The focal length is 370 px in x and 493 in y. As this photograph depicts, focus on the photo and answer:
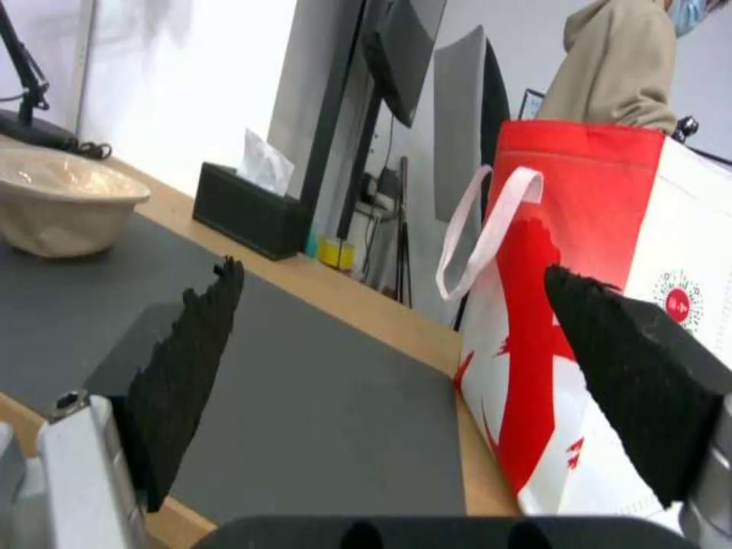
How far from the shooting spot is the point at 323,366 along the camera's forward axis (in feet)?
1.54

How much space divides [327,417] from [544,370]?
0.21m

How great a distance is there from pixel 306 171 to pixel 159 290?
0.66m

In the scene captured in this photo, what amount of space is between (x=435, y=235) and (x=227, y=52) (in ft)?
7.42

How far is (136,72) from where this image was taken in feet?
3.09

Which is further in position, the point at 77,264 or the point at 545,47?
the point at 545,47

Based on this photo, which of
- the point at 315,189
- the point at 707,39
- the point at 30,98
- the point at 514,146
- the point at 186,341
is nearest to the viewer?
the point at 186,341

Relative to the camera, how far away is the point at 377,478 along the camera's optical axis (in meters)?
0.35

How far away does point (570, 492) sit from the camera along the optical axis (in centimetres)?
32.1

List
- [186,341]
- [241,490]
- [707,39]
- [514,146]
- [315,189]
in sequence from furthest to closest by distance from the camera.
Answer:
[707,39], [315,189], [514,146], [241,490], [186,341]

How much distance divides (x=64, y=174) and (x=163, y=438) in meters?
0.55

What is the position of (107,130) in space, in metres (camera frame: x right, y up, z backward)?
(-0.698, 0.294, -0.985)

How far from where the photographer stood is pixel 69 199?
0.39 meters

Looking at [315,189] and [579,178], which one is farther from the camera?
[315,189]

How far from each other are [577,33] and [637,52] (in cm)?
21.3

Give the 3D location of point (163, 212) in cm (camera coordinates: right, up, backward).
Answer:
(-41.1, 9.6, -74.3)

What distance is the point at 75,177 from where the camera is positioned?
0.50 m

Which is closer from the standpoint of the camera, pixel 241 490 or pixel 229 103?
pixel 241 490

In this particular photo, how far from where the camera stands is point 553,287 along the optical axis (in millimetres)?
122

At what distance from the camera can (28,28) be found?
0.90 m

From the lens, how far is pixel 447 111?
1.87 meters

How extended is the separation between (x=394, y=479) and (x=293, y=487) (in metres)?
0.10

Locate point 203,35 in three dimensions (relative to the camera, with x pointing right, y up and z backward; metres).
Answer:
(-0.399, 0.439, -0.894)
